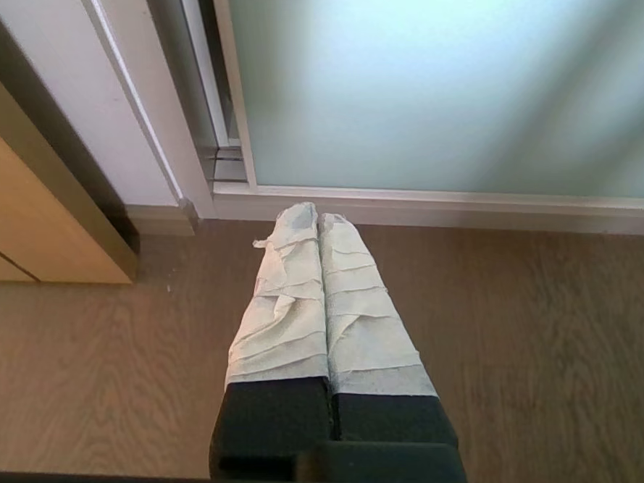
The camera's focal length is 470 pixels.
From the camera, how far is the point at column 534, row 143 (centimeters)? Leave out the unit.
61.3
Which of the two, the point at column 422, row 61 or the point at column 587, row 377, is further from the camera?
point at column 587, row 377
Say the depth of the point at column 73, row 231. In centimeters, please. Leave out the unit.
51.6
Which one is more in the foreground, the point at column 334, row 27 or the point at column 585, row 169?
point at column 334, row 27
